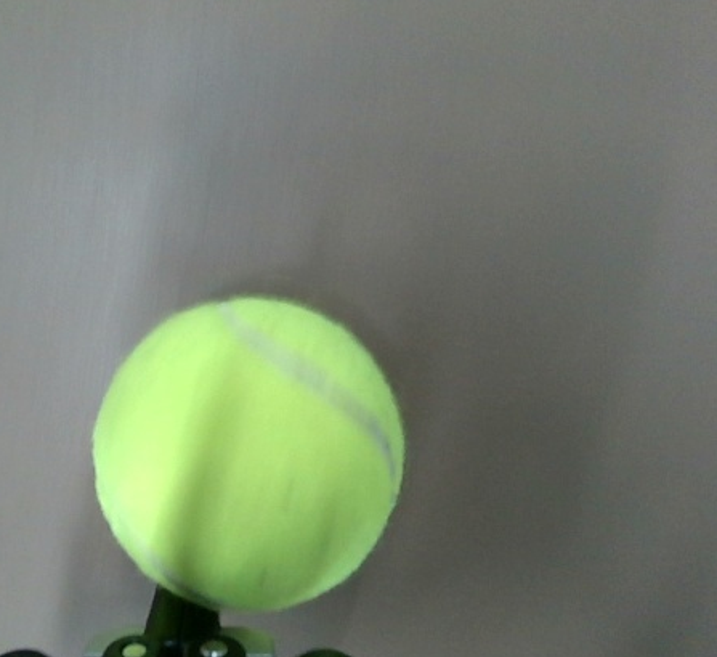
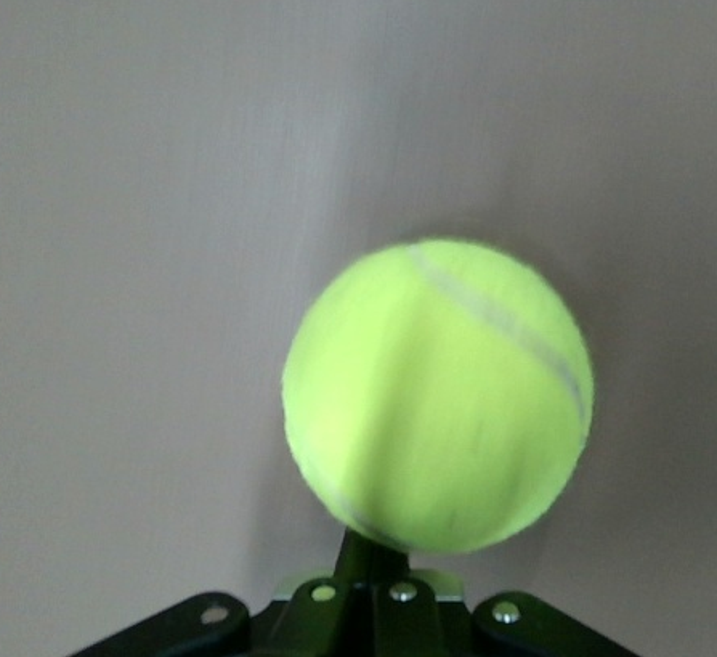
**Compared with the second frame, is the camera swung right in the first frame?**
yes

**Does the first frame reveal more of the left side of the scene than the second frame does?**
no

